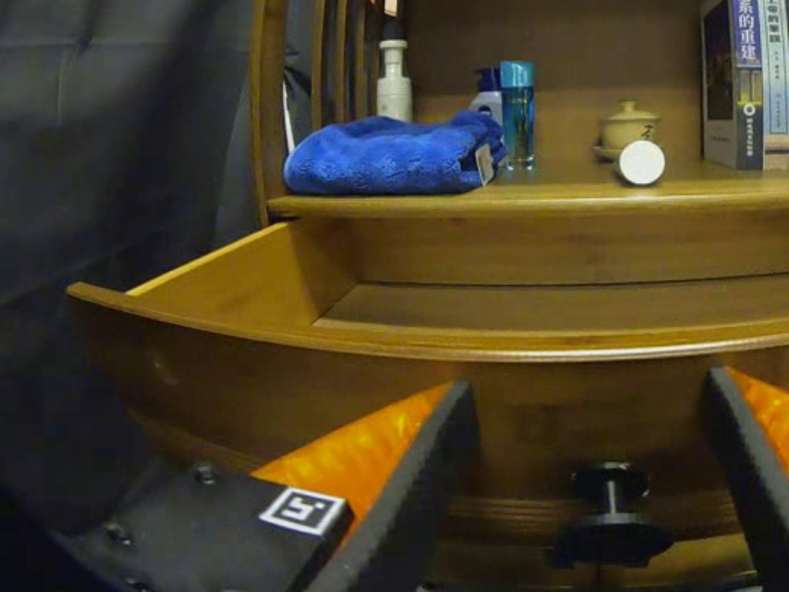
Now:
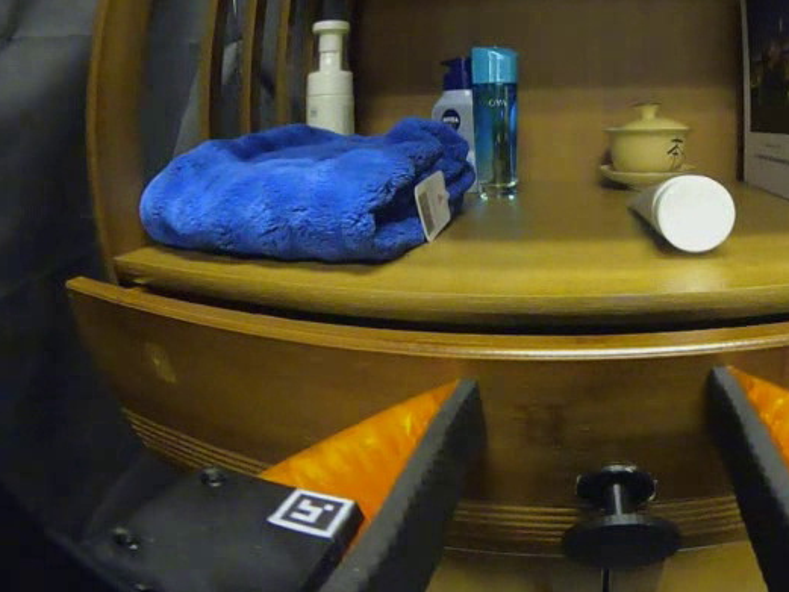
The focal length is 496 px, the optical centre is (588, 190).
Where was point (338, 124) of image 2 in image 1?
[403, 116]
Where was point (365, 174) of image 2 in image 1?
[452, 141]
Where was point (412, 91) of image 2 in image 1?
[453, 92]
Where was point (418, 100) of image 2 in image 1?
[459, 99]
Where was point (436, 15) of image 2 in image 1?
[468, 32]
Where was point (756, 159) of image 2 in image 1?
[711, 139]
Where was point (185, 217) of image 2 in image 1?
[331, 170]
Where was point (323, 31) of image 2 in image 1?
[388, 47]
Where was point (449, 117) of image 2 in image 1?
[483, 111]
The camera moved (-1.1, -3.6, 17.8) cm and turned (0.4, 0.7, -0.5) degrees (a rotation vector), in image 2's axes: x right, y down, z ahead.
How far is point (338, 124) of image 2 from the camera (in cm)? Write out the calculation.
In image 1: (403, 116)
Lens distortion: too large to triangulate
Depth ≈ 41.8 cm
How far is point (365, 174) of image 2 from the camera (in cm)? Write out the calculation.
In image 1: (452, 141)
Lens distortion: too large to triangulate
Depth ≈ 21.6 cm
